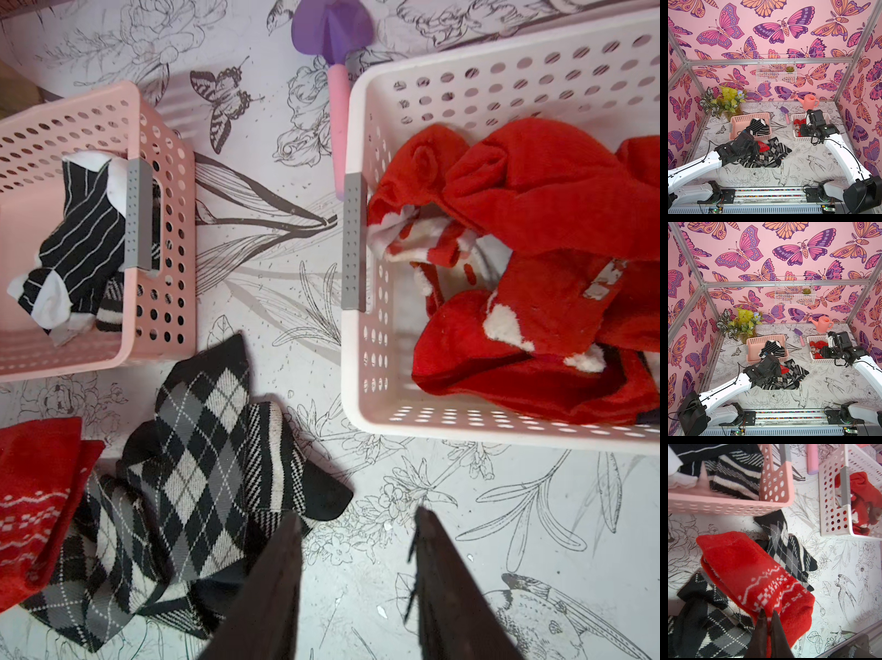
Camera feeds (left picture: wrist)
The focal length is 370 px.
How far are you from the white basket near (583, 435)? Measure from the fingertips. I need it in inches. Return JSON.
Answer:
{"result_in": 5.4}
